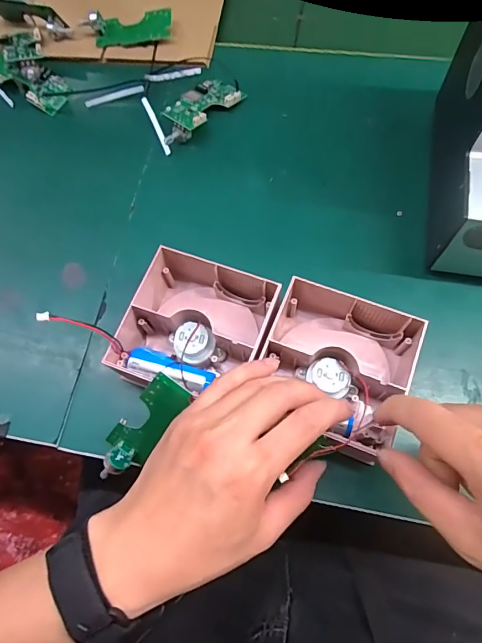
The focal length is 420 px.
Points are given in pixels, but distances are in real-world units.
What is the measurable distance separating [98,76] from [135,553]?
0.465 m

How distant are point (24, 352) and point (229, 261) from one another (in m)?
0.188

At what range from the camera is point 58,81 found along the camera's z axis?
44.5 cm

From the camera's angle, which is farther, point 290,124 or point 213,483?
point 290,124

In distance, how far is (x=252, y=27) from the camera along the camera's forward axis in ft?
1.560

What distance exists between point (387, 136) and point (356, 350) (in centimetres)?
21.5

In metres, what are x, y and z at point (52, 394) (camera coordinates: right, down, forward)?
(-0.153, 0.059, 0.344)

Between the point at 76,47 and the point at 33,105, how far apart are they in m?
0.079

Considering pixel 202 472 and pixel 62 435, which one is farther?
pixel 62 435

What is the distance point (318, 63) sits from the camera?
0.452m

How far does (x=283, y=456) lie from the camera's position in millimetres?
225

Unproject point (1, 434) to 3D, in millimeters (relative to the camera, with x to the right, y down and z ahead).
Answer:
(-188, 88, 331)

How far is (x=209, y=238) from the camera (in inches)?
14.82

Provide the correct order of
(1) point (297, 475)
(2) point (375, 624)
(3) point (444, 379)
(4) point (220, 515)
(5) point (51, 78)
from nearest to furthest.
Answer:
(4) point (220, 515)
(1) point (297, 475)
(3) point (444, 379)
(2) point (375, 624)
(5) point (51, 78)

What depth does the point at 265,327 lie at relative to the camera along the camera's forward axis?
0.297m

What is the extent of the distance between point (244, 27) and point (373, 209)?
27.3 centimetres

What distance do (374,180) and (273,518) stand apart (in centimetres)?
29.7

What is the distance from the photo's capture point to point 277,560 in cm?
42.5

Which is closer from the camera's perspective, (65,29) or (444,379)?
(444,379)

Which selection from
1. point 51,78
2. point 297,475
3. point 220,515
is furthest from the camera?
point 51,78

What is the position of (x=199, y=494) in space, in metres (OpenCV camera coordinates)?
(-0.021, 0.090, 0.218)

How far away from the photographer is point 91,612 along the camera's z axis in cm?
20.9

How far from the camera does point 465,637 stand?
0.378 metres
